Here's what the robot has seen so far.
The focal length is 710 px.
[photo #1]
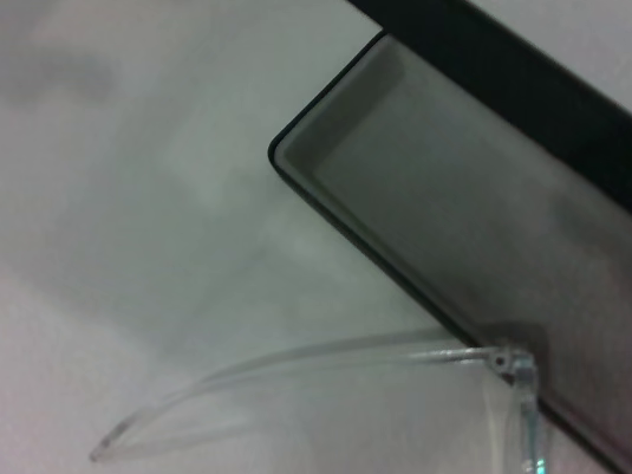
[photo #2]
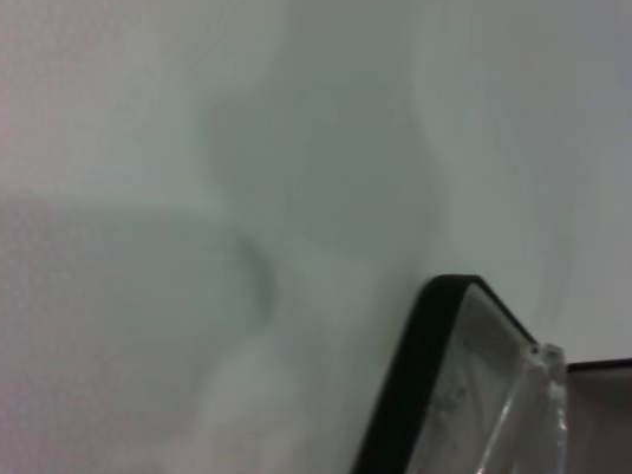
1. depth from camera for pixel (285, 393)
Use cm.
About 16.7 cm.
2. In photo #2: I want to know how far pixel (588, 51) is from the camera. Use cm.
About 29.1 cm.
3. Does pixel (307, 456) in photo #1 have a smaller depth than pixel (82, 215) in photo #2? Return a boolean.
False
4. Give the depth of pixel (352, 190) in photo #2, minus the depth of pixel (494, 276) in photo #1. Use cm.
-3.7 cm.
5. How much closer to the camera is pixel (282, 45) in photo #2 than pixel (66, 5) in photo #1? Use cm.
12.4 cm.
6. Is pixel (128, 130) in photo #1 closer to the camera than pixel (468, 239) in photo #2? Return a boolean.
False
